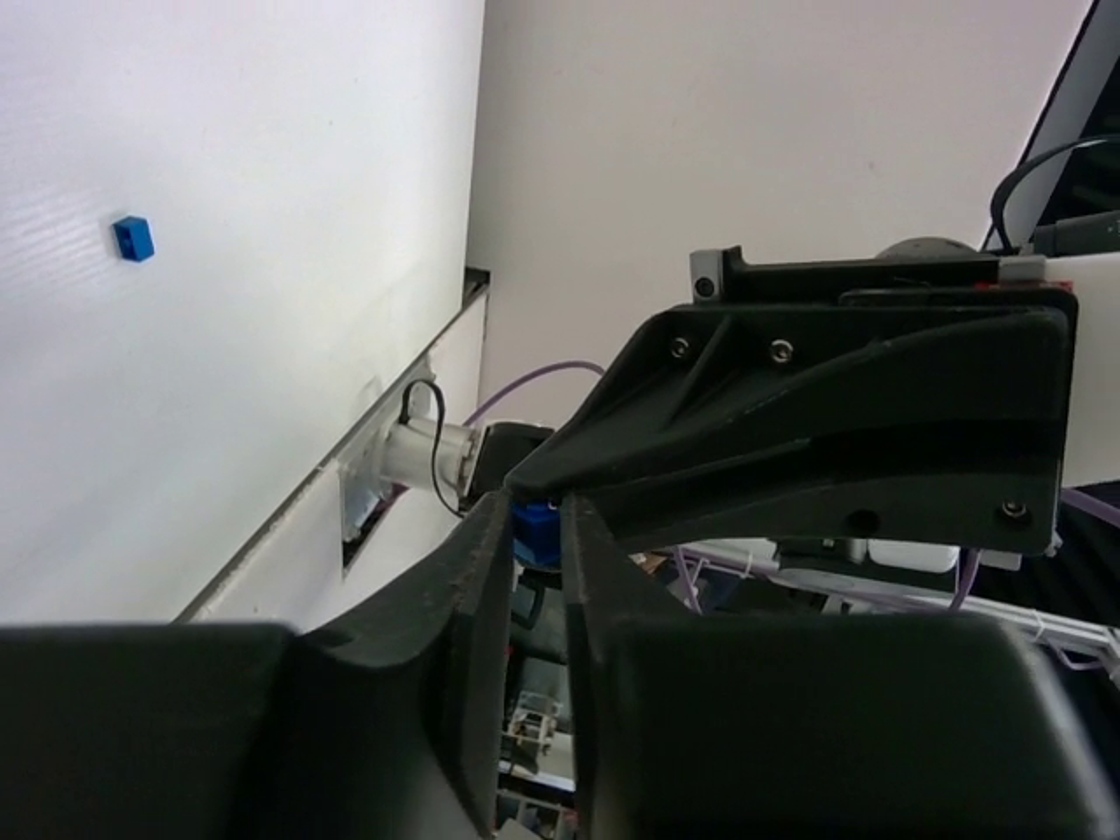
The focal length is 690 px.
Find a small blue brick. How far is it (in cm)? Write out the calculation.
Pixel: (133, 235)
Endpoints: (128, 217), (141, 262)
Apparent size = sqrt((141 - 128)^2 + (262 - 217)^2) = 47 px
Physical size ≈ 1.8 cm
Distance = focal length * physical size / apparent size = 690 * 1.8 / 47 = 26.4 cm
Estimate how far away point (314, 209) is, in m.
0.426
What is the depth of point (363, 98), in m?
0.458
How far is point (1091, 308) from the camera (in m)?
0.154
